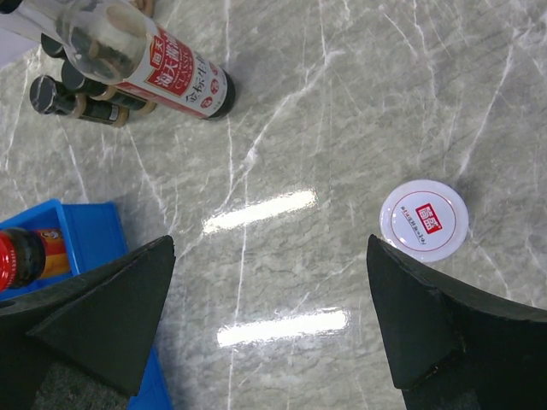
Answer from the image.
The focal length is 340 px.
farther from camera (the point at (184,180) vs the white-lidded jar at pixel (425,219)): the point at (184,180)
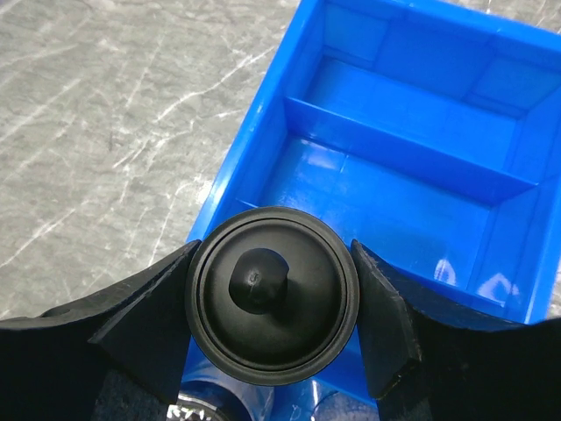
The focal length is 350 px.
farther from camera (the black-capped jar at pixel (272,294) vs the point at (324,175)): the point at (324,175)
